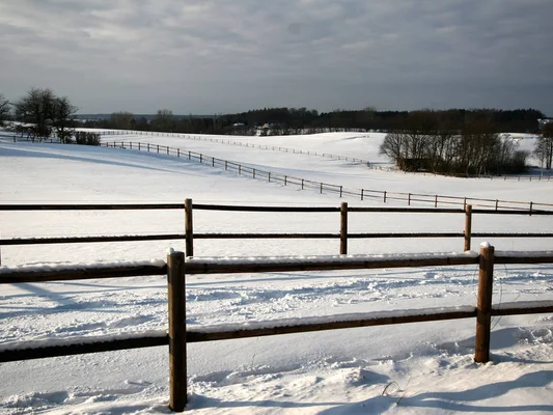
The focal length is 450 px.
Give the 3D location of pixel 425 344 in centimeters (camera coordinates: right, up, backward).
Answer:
(153, -140, -458)

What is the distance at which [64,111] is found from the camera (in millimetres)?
65000

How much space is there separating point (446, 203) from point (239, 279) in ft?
97.7

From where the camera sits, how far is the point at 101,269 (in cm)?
300

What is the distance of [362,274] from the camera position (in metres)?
7.51

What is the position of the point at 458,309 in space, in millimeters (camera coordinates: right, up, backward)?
(1579, -889, -3898)

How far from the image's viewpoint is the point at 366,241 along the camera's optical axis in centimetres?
1201

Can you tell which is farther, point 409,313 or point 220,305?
point 220,305

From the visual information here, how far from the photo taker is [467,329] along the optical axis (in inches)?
194

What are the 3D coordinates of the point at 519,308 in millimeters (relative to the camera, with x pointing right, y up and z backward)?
(2165, -903, -4002)

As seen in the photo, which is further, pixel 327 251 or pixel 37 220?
pixel 37 220

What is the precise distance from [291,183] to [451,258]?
1466 inches

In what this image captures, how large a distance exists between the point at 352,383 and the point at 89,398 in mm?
2078

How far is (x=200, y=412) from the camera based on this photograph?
3.14m

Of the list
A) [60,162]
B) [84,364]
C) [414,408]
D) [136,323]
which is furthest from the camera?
[60,162]

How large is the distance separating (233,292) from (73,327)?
6.96 ft

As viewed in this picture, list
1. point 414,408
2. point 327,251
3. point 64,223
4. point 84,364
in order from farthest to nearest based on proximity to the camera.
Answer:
1. point 64,223
2. point 327,251
3. point 84,364
4. point 414,408

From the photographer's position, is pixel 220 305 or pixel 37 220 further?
pixel 37 220

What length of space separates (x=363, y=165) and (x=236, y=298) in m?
75.3

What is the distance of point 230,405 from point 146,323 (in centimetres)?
210

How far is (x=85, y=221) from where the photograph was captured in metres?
15.2

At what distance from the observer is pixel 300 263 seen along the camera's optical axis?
3.43 m

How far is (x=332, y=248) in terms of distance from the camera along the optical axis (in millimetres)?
10644
